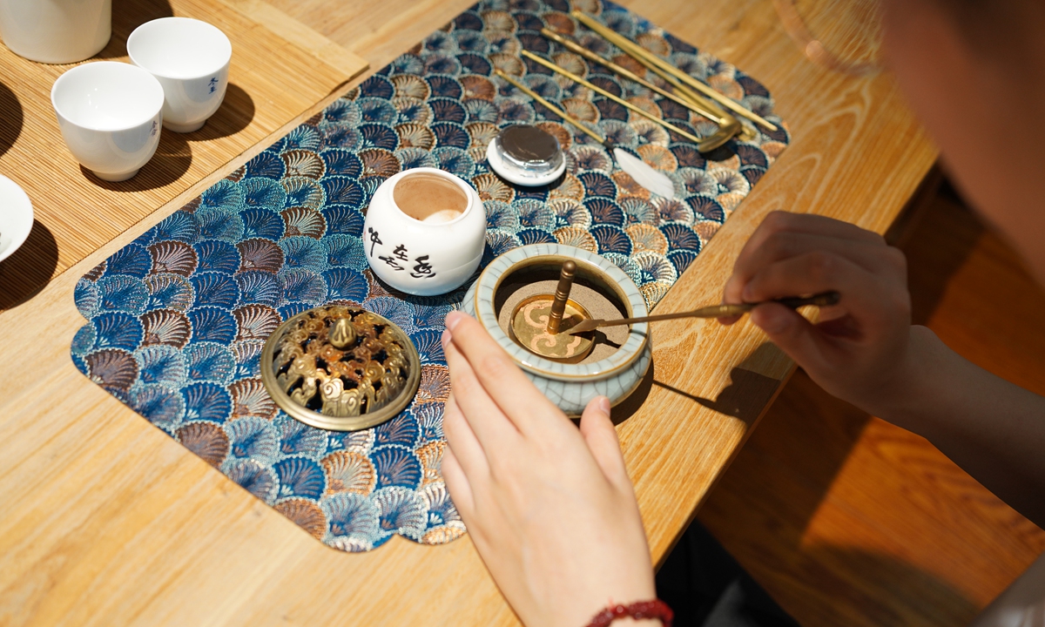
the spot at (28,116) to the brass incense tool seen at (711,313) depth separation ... 0.112 meters
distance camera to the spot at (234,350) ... 0.527 meters
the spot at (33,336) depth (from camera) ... 0.512 meters
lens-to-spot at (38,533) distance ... 0.454 meters
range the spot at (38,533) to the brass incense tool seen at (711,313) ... 0.355 meters
